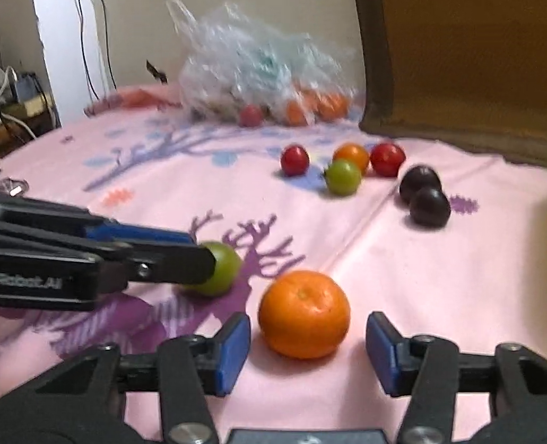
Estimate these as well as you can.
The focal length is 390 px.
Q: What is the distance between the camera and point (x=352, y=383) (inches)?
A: 5.8 inches
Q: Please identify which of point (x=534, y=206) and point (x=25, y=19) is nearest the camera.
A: point (x=534, y=206)
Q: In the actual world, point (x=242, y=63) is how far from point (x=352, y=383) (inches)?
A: 17.2 inches
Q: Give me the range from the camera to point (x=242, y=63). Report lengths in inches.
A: 19.0 inches
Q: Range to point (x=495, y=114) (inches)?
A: 14.5 inches
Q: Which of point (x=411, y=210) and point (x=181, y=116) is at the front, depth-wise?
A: point (x=411, y=210)
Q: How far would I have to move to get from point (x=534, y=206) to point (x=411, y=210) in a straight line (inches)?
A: 3.9 inches
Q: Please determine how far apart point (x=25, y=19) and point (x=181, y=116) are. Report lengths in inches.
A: 22.3 inches
